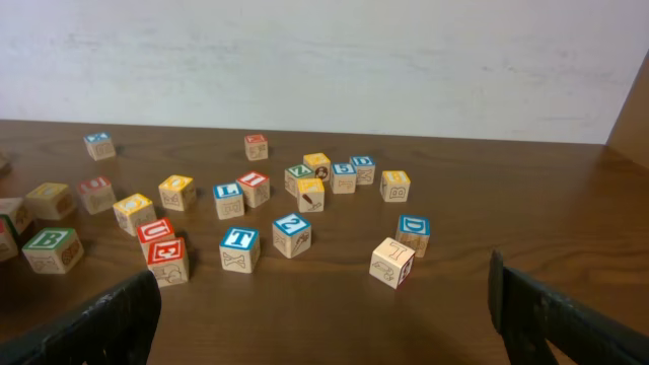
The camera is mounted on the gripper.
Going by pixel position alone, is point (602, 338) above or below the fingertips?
Point (602, 338) appears below the fingertips in the picture.
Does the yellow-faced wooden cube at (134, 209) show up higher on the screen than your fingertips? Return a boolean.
True.
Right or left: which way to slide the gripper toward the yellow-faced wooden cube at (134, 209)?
Hmm, left.
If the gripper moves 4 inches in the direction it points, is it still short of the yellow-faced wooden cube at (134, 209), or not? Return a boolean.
true
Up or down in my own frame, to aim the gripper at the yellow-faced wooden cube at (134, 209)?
You'd move down.
